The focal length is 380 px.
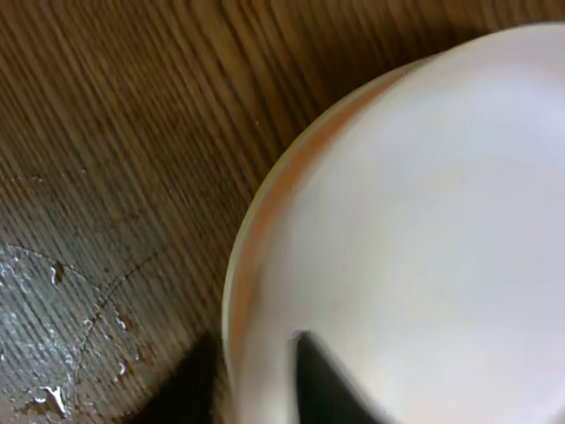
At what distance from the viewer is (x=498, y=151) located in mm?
151

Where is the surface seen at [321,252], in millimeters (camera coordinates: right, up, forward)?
(15, -16, 149)

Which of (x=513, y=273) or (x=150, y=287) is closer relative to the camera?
(x=150, y=287)

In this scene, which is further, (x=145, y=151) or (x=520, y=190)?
(x=520, y=190)

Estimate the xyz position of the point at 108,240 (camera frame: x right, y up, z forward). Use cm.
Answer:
(-6.5, -1.1, 13.9)

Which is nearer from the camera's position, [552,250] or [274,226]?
[274,226]

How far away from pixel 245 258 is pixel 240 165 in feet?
0.115

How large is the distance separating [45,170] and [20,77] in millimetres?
32

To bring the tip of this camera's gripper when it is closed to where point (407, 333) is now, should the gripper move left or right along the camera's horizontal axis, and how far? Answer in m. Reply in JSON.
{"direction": "right", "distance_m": 0.061}

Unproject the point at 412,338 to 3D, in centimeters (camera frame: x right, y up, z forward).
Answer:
(5.5, -5.4, 16.7)

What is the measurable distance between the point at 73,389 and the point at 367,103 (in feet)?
0.518

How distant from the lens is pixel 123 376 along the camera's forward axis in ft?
0.488

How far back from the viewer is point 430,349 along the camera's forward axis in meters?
0.169

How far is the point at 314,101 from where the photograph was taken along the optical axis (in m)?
0.145

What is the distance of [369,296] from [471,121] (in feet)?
0.252

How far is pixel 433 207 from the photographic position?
0.507 ft

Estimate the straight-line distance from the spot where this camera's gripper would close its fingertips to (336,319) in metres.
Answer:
0.069

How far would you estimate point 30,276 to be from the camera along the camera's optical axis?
13.6cm

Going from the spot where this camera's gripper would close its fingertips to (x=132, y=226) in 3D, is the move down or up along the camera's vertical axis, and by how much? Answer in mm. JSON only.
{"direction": "up", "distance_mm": 29}

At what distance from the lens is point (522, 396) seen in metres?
0.180

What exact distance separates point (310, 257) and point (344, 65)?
0.073 m

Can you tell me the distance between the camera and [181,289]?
5.80 inches

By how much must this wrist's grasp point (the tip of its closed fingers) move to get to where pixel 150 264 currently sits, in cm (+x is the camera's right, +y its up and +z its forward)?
(-4.3, 1.4, 4.9)

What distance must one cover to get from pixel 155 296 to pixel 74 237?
0.038 m

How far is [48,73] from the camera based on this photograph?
4.94 inches
